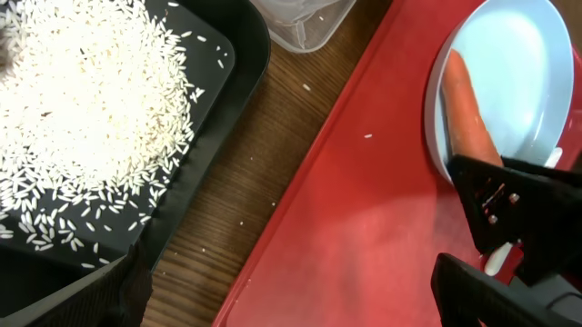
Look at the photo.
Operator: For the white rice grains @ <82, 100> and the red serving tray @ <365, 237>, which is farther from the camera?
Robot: red serving tray
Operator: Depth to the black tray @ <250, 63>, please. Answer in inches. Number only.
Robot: 6.8
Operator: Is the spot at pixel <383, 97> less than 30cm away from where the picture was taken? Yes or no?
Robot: Yes.
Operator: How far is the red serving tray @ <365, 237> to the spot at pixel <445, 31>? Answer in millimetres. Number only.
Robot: 188
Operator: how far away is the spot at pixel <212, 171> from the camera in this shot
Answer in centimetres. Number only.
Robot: 19.8
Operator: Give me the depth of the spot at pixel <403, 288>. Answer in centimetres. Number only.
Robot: 28.6
